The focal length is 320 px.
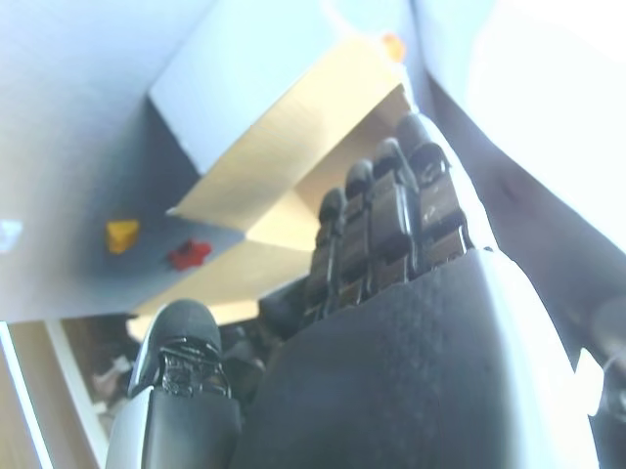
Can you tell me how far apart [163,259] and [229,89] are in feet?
1.058

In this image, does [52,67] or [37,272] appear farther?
[37,272]

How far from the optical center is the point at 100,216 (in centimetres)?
34.3

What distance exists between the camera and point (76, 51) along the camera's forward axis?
0.721ft

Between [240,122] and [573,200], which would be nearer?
[240,122]

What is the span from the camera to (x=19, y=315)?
0.382 m

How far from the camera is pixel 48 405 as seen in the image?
1.741ft

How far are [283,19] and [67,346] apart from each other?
733 millimetres

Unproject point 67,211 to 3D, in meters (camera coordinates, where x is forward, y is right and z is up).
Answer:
(0.315, -0.264, 0.038)

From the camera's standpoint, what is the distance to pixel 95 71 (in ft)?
0.776

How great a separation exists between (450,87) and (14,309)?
61.6cm

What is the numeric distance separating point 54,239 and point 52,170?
0.095 m

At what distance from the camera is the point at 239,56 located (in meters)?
0.232

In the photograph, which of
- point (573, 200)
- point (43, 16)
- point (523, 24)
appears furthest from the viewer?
point (573, 200)

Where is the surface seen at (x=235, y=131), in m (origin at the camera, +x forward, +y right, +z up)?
(0.225, -0.069, 0.082)

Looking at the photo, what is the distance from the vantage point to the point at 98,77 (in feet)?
0.790

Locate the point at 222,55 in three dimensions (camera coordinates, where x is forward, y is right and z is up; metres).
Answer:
(0.238, -0.083, 0.144)

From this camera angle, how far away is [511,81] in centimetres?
35.5

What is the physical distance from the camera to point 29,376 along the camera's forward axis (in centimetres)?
53.8

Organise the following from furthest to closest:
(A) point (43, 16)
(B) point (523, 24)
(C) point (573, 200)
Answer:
(C) point (573, 200)
(B) point (523, 24)
(A) point (43, 16)

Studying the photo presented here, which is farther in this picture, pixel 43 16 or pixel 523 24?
pixel 523 24

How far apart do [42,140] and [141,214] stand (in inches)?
5.28

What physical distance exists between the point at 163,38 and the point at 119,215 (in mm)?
200
